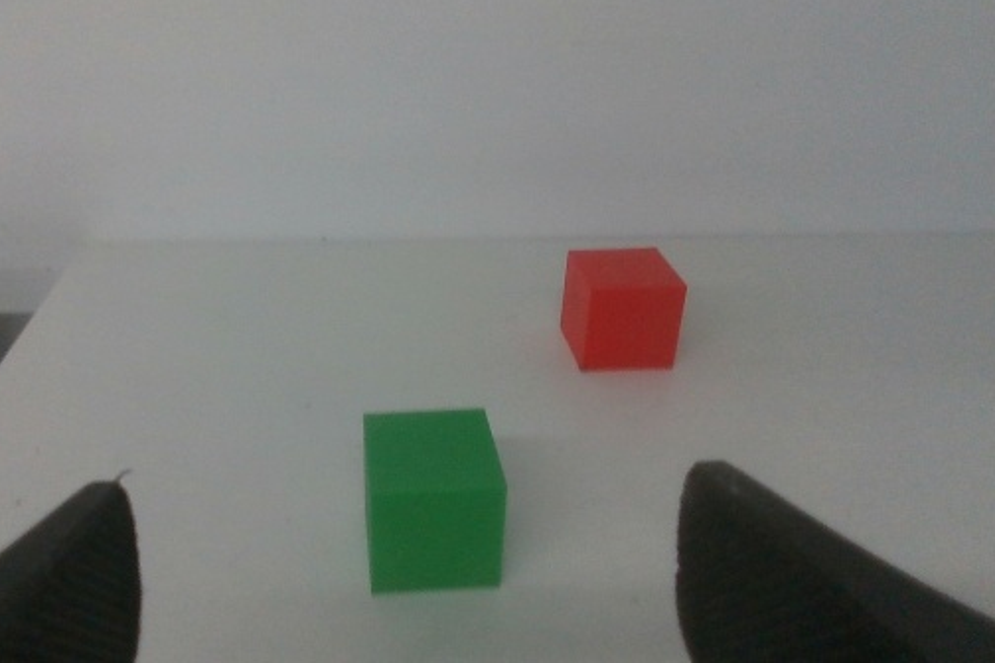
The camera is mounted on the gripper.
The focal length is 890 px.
* **the red cube at x=622, y=285 L/R of the fingertips:** Right.
* **the green cube at x=433, y=466 distance along gripper axis:** 19.5 cm.
* **left or right from the gripper to the green cube at x=433, y=466:** Right.
* **forward fingertip travel left to the red cube at x=622, y=285:** 34.4 cm.
